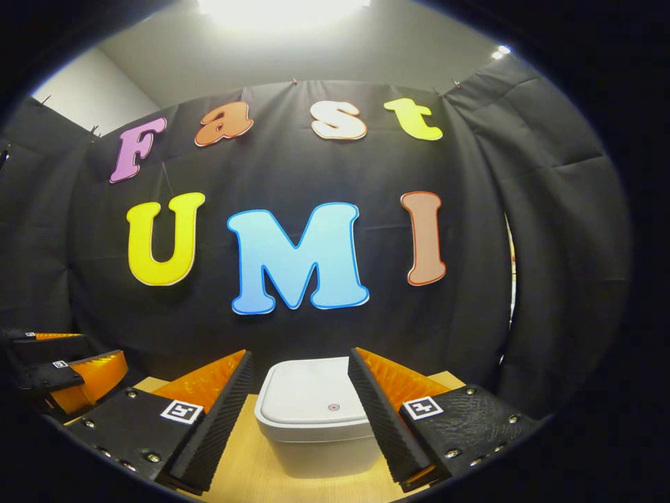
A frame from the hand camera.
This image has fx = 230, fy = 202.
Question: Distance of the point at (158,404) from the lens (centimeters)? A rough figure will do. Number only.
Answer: 5

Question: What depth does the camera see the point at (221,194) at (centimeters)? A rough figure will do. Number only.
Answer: 55

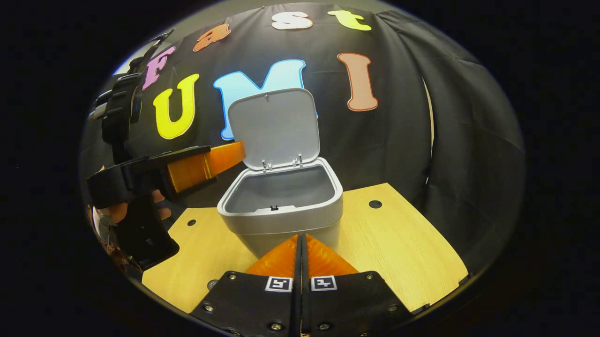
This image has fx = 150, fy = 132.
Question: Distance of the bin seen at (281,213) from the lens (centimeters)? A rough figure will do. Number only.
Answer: 20

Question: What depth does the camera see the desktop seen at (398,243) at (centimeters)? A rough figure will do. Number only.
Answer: 37

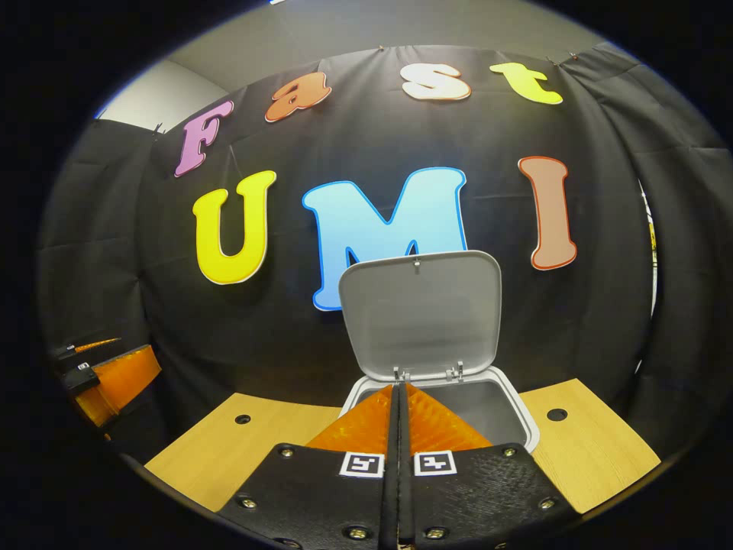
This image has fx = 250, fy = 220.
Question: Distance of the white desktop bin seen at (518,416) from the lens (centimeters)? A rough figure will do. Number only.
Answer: 17

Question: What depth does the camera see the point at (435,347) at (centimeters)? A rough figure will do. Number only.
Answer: 29

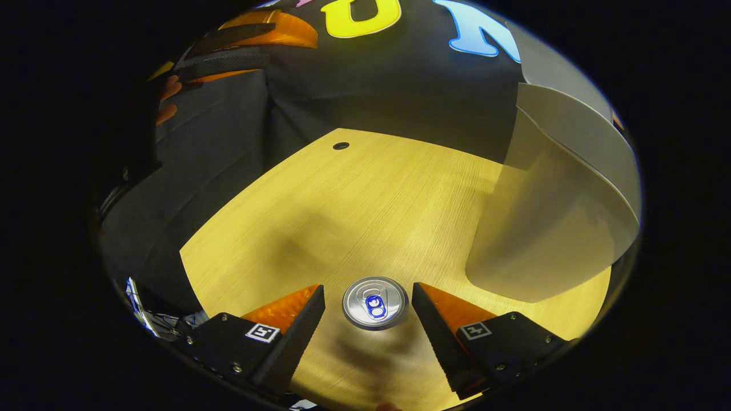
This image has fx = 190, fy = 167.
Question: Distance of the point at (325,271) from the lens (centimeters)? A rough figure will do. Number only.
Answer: 30

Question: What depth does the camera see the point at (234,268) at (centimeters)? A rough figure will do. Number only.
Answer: 31

